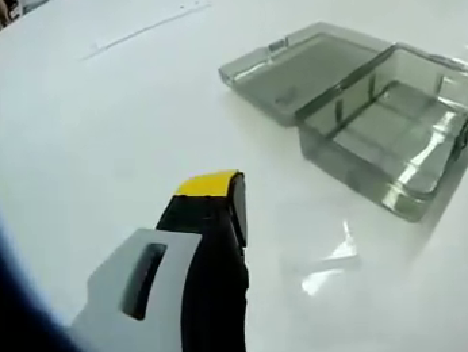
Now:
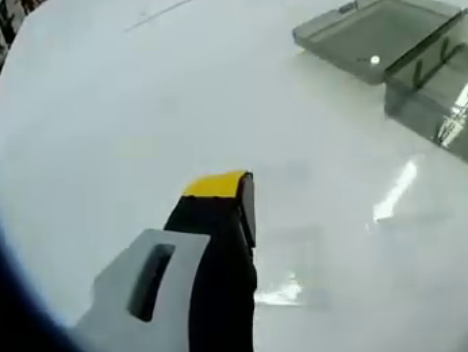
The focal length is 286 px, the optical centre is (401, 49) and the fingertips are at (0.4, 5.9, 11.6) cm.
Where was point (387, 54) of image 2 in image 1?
[307, 95]
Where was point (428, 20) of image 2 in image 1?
[359, 57]
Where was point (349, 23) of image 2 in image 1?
[278, 61]
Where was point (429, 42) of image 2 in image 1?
[351, 81]
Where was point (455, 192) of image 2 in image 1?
[371, 240]
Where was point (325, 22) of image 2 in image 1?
[252, 60]
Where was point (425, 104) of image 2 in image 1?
[338, 150]
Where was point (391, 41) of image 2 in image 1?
[315, 80]
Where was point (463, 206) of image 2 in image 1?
[379, 254]
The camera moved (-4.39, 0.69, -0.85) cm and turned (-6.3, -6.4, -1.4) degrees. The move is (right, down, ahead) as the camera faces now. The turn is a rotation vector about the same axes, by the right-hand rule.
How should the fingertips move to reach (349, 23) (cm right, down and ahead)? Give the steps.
In image 1: (278, 61)
Lens distortion: too large to triangulate
Estimated depth ≈ 30.7 cm
Right of the camera = (x - centre x) × depth / focal length = (349 - 401) × 30.7 / 286 = -5.6 cm
Down from the camera = (y - centre y) × depth / focal length = (23 - 49) × 30.7 / 286 = -2.8 cm
From the fingertips = (right, down, depth) - fingertips = (-5.6, -2.8, 30.7) - (0.4, 5.9, 11.6) = (-6.0, -8.7, 19.1) cm
If I closed now, would that point be between the fingertips? no
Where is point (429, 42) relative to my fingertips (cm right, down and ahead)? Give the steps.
In image 1: (351, 81)
Lens distortion: small
With the camera's turn undone = (351, 81) rotated by (6.3, 6.4, 1.4) degrees = (383, 48)
Disparity in x = 383 - 429 = -46 px
Pixels from centre = 383 - 401 = -18 px
Depth = (focal length × move right - pixels from centre × move ahead) / disparity = (286 × (-4.39) - (-18) × (-0.85)) / (-46) = (-1255.54 - 15.3) / (-46) = -1270.84 / (-46) = 27.6 cm
Right of the camera = (x - centre x) × depth / focal length = (429 - 401) × 27.6 / 286 = 2.7 cm
Down from the camera = (y - centre y) × depth / focal length = (42 - 49) × 27.6 / 286 = -0.7 cm
From the fingertips = (right, down, depth) - fingertips = (2.7, -0.7, 27.6) - (0.4, 5.9, 11.6) = (2.3, -6.6, 16.0) cm
If I closed now, would that point be between the fingertips? no
